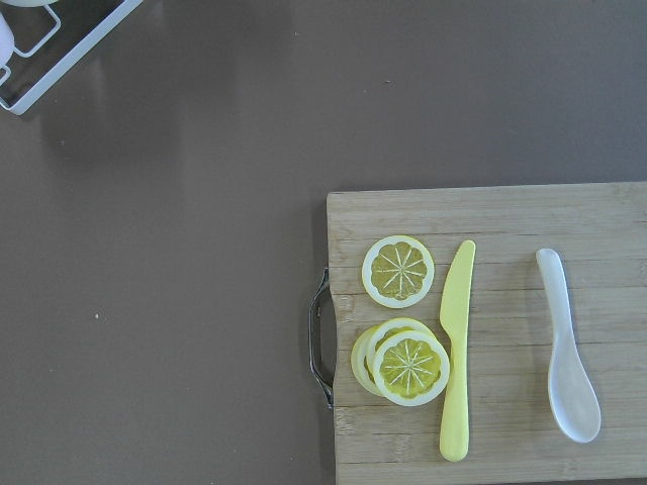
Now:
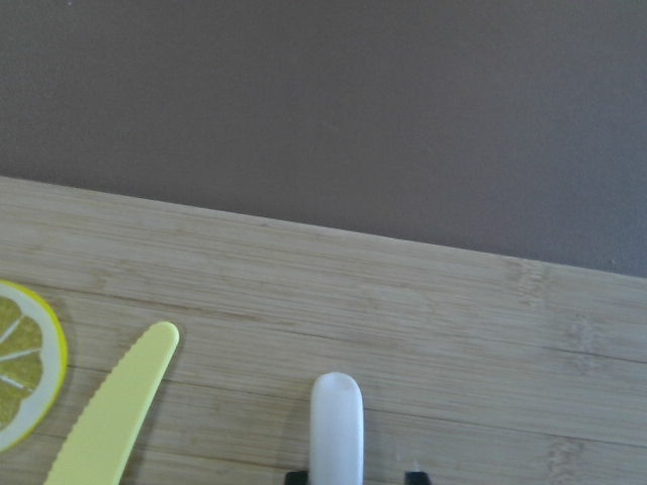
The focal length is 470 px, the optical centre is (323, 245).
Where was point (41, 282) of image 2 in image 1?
[411, 233]
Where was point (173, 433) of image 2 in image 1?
[481, 283]
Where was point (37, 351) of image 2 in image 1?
[422, 260]
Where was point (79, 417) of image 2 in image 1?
[445, 283]
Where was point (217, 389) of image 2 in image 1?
[495, 263]
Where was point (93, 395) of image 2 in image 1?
[446, 274]
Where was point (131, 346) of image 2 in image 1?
[456, 252]
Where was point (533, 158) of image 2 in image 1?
[618, 125]
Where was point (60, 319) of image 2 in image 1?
[424, 246]
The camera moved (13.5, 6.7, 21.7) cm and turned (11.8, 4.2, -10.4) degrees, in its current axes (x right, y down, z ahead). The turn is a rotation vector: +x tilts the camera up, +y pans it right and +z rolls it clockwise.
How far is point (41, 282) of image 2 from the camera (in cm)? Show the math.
In image 1: (411, 233)
Lens distortion: small
Corrected for the turn = (411, 233) rotated by (-11.8, -4.2, 10.4) degrees = (369, 343)
Parallax in x = 369 − 41 = 328 px
Pixels from centre = 369 − 323 = 46 px
Depth = (focal length × move right − pixels from centre × move ahead) ÷ parallax = (470 × 13.5 − 46 × 21.7) ÷ 328 = (6345 − 998.2) ÷ 328 = 5346.8 ÷ 328 = 16.3 cm
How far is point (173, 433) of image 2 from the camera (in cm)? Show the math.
In image 1: (481, 283)
Lens distortion: small
Corrected for the turn = (481, 283) rotated by (-11.8, -4.2, 10.4) degrees = (431, 407)
Parallax in x = 431 − 173 = 258 px
Pixels from centre = 431 − 323 = 108 px
Depth = (focal length × move right − pixels from centre × move ahead) ÷ parallax = (470 × 13.5 − 108 × 21.7) ÷ 258 = (6345 − 2343.6) ÷ 258 = 4001.4 ÷ 258 = 15.5 cm
